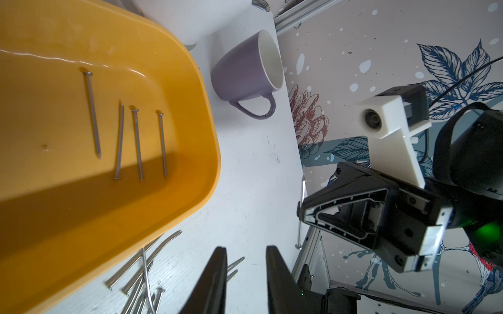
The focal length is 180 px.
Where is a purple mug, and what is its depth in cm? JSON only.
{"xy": [247, 73], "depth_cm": 25.3}
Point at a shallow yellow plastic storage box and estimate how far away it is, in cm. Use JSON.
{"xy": [77, 219], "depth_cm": 14.6}
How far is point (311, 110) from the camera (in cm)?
66.0
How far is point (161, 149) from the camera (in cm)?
21.2
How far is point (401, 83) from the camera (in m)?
0.513
